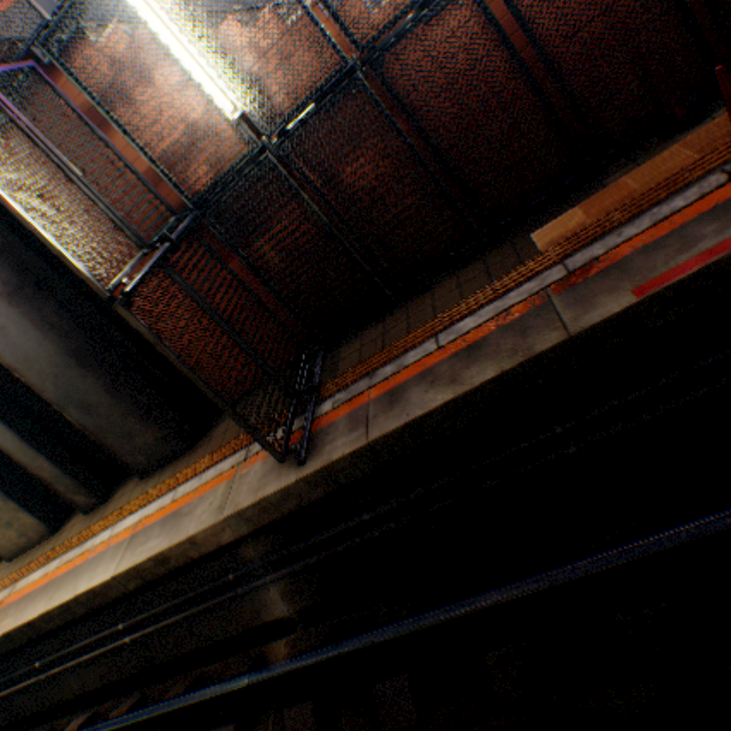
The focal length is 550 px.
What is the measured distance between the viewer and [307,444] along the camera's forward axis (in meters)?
5.94

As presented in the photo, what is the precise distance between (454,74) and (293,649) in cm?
591

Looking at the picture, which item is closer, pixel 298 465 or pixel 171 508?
pixel 298 465

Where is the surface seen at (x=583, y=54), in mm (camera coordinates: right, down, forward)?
(2145, -3116, 5507)

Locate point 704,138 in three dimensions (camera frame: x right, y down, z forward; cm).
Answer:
(305, -210, 527)

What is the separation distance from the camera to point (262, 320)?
24.4 feet

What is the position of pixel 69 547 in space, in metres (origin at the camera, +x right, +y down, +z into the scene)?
(-4.67, 2.84, 8.45)

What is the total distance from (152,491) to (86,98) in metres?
5.36

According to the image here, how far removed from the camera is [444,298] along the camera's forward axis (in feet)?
20.8

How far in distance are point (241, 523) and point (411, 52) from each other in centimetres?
533

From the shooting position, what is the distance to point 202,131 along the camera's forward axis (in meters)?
5.71

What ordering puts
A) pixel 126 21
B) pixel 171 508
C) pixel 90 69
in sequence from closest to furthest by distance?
pixel 126 21, pixel 90 69, pixel 171 508

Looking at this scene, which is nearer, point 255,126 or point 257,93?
point 257,93

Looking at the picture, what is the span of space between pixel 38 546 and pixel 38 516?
0.72 metres

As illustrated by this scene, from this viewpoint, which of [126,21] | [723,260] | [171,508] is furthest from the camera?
[171,508]

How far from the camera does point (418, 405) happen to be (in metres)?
5.23

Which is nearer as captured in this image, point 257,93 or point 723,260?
point 723,260

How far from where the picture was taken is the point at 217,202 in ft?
20.3

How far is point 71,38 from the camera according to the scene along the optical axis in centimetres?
539

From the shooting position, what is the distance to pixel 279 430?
6.65 m

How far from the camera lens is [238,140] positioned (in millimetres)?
5768

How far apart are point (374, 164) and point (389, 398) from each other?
268 cm

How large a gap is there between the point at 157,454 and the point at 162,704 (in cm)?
329
